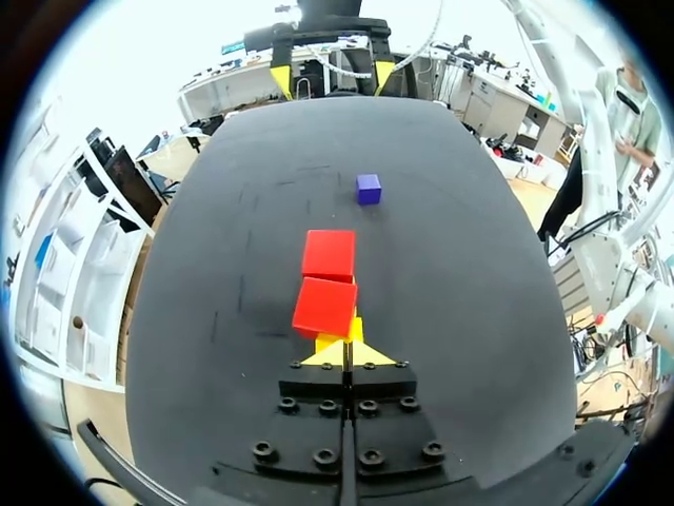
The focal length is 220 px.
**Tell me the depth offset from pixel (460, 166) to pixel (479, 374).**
about -17.4 centimeters

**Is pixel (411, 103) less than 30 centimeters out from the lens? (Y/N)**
N

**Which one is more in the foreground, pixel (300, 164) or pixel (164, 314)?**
pixel (164, 314)

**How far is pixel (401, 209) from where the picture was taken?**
about 30.5 centimeters

